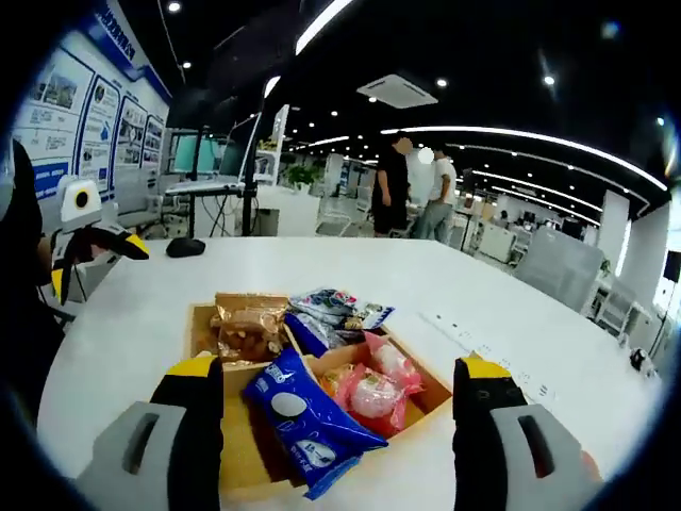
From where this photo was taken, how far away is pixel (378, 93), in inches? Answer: 105.0
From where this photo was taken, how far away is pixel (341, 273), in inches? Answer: 19.2
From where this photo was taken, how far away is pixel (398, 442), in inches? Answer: 4.4
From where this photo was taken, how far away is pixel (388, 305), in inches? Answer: 15.1
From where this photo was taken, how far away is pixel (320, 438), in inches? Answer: 3.3
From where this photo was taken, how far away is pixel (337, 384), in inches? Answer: 6.5
